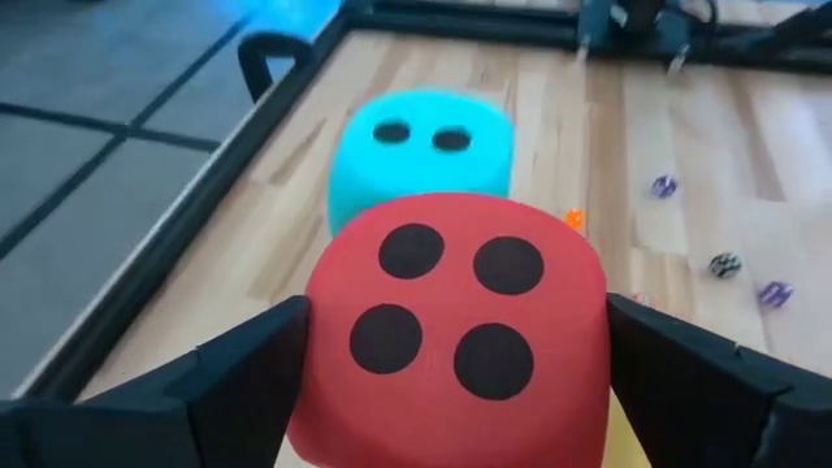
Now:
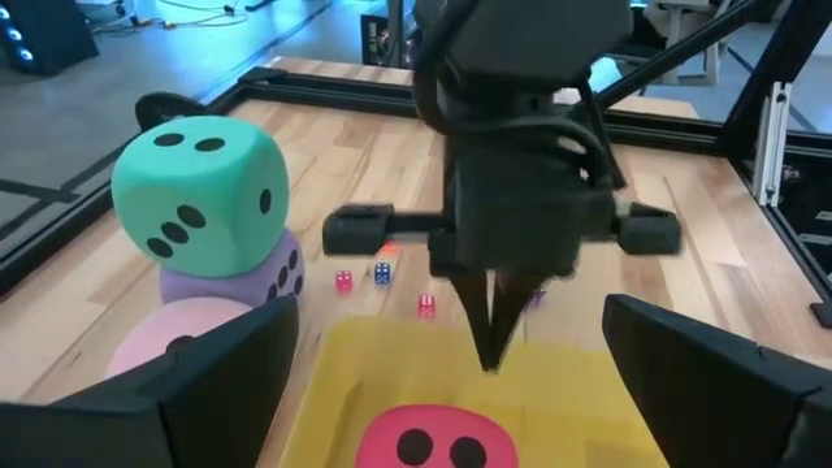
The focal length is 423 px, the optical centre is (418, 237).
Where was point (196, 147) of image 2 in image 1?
[435, 144]
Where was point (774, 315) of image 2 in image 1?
out of view
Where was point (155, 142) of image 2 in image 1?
[375, 136]
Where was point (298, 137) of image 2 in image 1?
[423, 79]
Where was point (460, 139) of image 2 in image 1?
moved
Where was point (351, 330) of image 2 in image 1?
hidden
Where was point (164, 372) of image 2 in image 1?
on the gripper
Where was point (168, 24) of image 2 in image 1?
out of view
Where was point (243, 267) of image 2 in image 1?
hidden
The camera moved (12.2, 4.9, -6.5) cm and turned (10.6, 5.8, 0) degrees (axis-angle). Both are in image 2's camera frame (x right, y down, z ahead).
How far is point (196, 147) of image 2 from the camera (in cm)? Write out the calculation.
In image 1: (435, 144)
Lens distortion: small
With the camera's turn undone = (435, 144) rotated by (-10.6, -5.8, 0) degrees = (392, 224)
Parallax in x = 392 − 196 = 196 px
Pixels from centre = 392 − 418 = -26 px
Depth = (focal length × move right − pixels from centre × move ahead) ÷ parallax = (423 × 12.2 − (-26) × (-6.5)) ÷ 196 = (5160.6 − 169) ÷ 196 = 4991.6 ÷ 196 = 25.5 cm
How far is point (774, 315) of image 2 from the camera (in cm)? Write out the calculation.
In image 1: out of view, so can't triangulate
Depth by eye ≈ 37.9 cm
